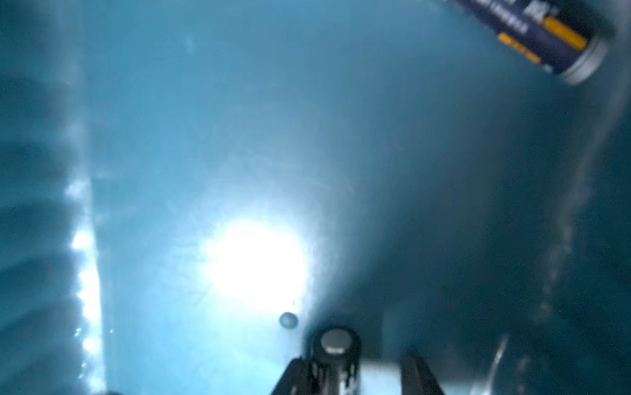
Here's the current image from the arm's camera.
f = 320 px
Q: Let me check the distance from the point at x=84, y=148 to the point at x=622, y=16.
A: 13.2 centimeters
B: 21.1 centimeters
A: A
Q: what's the real distance the point at x=52, y=208 to the point at x=11, y=78
A: 3.1 centimeters
B: 1.7 centimeters
A: A
Q: Which is the more distant of the point at x=124, y=254 and the point at x=430, y=45?
A: the point at x=124, y=254
B: the point at x=430, y=45
A: A
Q: From where this photo was taken, how far away is the point at x=52, y=208?
A: 4.2 centimeters
B: 9.1 centimeters
A: B
Q: Is the gap between the camera and the point at x=622, y=16 smaller than 4 centimeters?
A: Yes
B: No
A: B
Q: the point at x=240, y=369 further than 21 centimeters from cam
A: No
B: Yes
A: A
